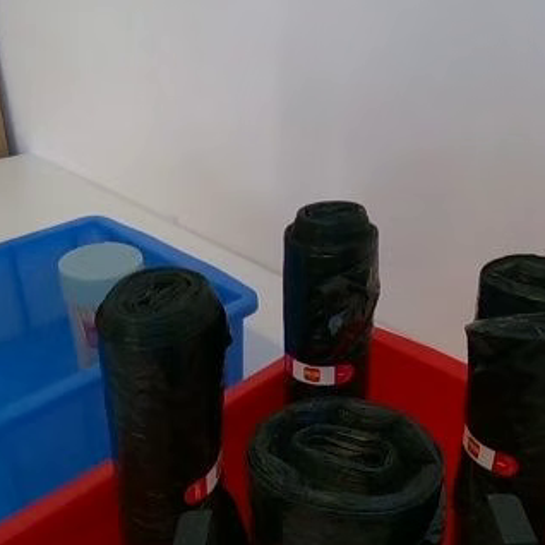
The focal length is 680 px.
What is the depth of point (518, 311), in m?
0.230
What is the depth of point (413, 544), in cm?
15.3
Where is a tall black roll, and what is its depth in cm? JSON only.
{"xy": [163, 338], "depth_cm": 20.6}
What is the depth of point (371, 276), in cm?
29.1
